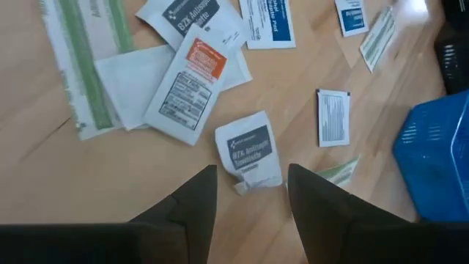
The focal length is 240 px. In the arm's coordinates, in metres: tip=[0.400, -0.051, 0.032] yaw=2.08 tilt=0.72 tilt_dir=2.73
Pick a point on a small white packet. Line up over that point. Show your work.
Small white packet: pixel (249, 155)
Where the gripper would land: (211, 166)
Offset right in the image ≈ 0.026 m
Offset up in the image ≈ 0.006 m
Image right, in the arm's axes = (cos(yaw), sin(yaw)) = (cos(2.08), sin(2.08)) = (-0.487, 0.873)
Image up, in the arm's axes = (-sin(yaw), cos(yaw)) = (-0.873, -0.487)
Move = offset right × image right + offset up × image up = 0.026 × (-0.487, 0.873) + 0.006 × (-0.873, -0.487) = (-0.018, 0.020) m
Target = tip + move = (0.400, -0.051) + (-0.018, 0.020) = (0.382, -0.031) m
Distance to move = √((-0.018)² + 0.020²) = 0.027 m
Lined up already (within 0.02 m)? 0.027 ≥ 0.02, so no
